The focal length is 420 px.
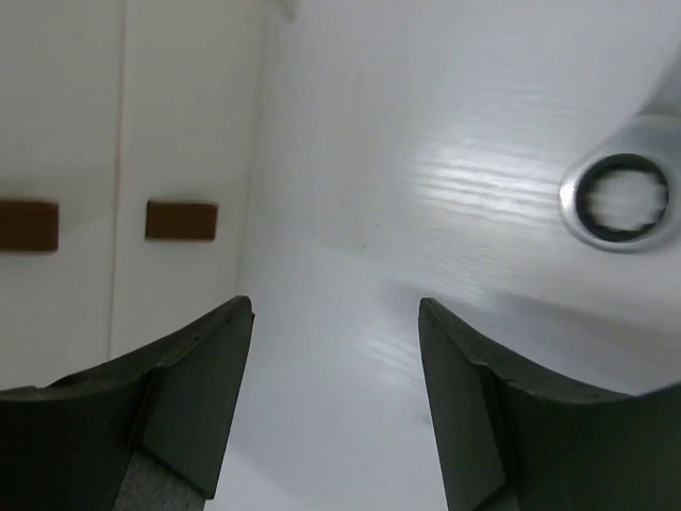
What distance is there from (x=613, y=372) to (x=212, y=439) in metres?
0.137

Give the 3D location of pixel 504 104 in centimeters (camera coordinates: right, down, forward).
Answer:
(6.1, -5.9, 16.5)

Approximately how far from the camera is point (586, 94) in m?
0.148

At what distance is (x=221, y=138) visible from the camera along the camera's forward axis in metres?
0.231

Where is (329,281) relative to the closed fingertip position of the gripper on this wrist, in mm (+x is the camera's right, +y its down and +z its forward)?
(-5, -4, 75)

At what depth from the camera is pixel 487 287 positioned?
0.174 meters

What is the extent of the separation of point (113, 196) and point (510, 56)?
184 mm

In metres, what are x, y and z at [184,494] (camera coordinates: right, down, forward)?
(-0.036, 0.053, 0.090)

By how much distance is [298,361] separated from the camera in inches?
9.53

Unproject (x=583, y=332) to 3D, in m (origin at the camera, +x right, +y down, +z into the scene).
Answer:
(0.087, 0.030, 0.154)

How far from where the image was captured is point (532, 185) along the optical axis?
0.528ft

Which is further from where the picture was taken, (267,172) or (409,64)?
(267,172)

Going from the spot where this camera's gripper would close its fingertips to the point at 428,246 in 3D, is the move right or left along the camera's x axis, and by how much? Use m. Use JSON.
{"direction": "right", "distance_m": 0.041}

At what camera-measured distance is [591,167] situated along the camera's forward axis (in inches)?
5.83

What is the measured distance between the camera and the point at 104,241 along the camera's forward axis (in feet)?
0.642

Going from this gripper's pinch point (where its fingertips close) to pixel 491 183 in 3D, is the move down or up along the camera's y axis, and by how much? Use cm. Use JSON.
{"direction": "up", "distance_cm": 4.7}

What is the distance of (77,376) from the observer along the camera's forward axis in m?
0.078

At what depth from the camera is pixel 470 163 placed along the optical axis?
0.175 m

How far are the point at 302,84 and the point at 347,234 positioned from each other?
8.6 centimetres

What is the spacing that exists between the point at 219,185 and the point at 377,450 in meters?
0.167

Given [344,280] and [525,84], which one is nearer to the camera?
[525,84]

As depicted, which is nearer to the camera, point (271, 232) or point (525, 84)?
point (525, 84)

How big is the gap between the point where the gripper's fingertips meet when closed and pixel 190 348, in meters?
0.063

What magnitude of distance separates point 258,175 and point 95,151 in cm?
8.9

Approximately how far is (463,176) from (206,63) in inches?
5.66

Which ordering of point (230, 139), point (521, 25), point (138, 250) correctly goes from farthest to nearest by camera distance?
point (230, 139), point (138, 250), point (521, 25)

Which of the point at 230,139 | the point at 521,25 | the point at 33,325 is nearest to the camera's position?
the point at 521,25
